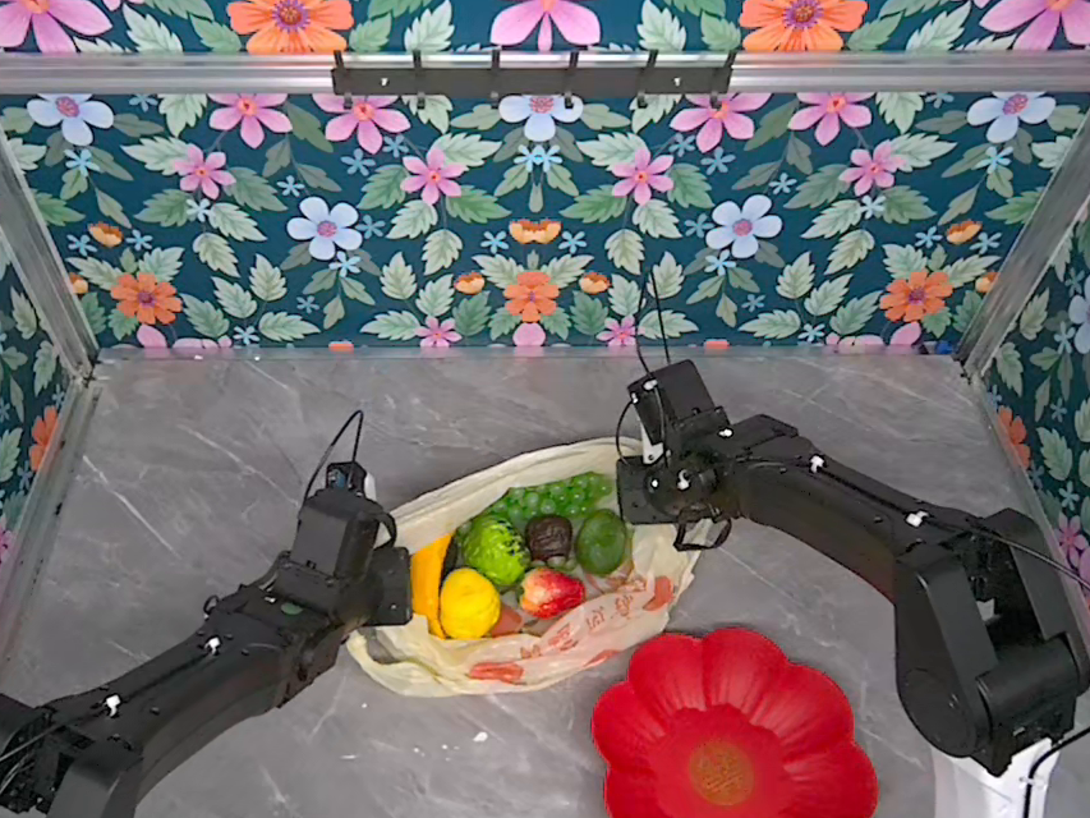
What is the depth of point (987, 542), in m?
0.57
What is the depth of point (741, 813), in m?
0.87
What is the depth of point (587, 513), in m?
1.04
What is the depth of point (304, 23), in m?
0.92
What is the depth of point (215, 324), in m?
1.23
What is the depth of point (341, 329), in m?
1.25
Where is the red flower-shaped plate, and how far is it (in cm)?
(735, 762), 89.1 cm
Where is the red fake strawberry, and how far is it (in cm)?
(547, 592), 96.3 cm
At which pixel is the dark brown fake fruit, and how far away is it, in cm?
(551, 538), 99.7 cm
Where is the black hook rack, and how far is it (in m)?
(418, 81), 0.935 m
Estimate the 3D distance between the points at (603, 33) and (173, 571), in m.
0.72
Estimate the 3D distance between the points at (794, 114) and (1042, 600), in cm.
63.8
